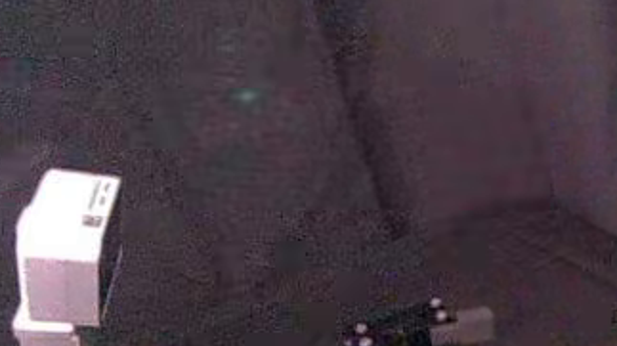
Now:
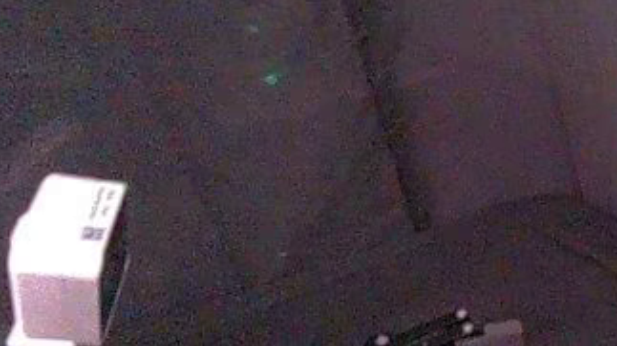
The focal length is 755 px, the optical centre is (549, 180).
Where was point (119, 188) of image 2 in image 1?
[114, 181]
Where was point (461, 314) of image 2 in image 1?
[435, 302]
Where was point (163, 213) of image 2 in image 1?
[145, 226]
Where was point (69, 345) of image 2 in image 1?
[70, 327]
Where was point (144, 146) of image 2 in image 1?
[125, 161]
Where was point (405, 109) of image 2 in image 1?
[380, 121]
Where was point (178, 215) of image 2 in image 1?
[160, 228]
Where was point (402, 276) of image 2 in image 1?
[380, 281]
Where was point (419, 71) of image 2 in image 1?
[393, 84]
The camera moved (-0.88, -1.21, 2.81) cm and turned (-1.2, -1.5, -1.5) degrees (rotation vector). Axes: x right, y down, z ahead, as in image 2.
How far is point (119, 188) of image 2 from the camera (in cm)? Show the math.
Match in image 1: (114, 181)
Lens distortion: small
Corrected for the turn = (114, 181) rotated by (1.2, 1.5, 1.5) degrees = (140, 154)
Disparity in y = 154 - 188 = -34 px
Pixels from centre = 154 - 180 = -26 px
Depth = (focal length · move down - pixels from centre · move ahead) / disparity = (755 · (-1.21) - (-26) · 2.81) / (-34) = (-913.55 - (-73.06)) / (-34) = -840.49 / (-34) = 24.7 cm
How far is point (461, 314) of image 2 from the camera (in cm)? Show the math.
Match in image 1: (435, 302)
Lens distortion: small
Corrected for the turn = (435, 302) rotated by (1.2, 1.5, 1.5) degrees = (453, 283)
Disparity in y = 283 - 314 = -31 px
Pixels from centre = 283 - 180 = 103 px
Depth = (focal length · move down - pixels from centre · move ahead) / disparity = (755 · (-1.21) - 103 · 2.81) / (-31) = (-913.55 - 289.43) / (-31) = -1202.98 / (-31) = 38.8 cm
